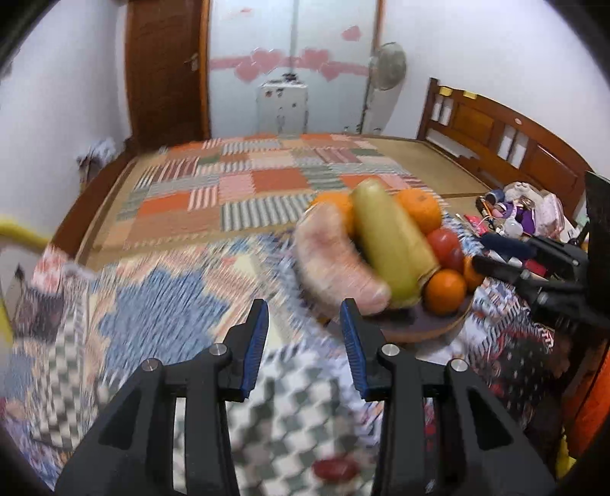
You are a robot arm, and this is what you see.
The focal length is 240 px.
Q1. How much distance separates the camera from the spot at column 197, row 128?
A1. around 2.106 metres

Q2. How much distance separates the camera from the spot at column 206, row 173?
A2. around 0.787 metres

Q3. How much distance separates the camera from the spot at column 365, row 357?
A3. around 0.076 metres

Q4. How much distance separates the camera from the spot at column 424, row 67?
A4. around 1.196 metres

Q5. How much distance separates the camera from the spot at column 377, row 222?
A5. around 0.182 metres

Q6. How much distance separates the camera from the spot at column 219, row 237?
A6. around 0.538 metres

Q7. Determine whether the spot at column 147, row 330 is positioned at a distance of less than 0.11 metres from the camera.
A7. no

